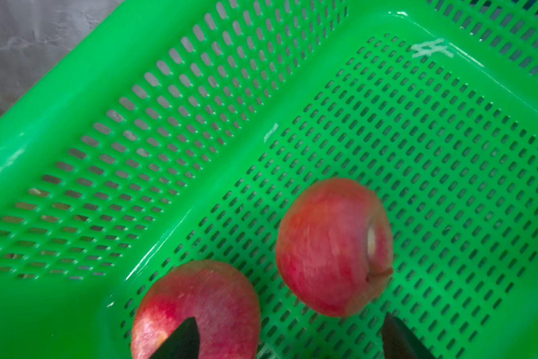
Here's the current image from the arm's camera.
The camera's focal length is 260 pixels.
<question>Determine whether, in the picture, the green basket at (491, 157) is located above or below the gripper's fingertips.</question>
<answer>In the picture, the green basket at (491, 157) is above the gripper's fingertips.</answer>
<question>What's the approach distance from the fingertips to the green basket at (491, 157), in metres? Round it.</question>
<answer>The axial distance from the jaws to the green basket at (491, 157) is 0.10 metres.</answer>
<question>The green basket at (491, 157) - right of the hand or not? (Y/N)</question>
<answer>Y</answer>
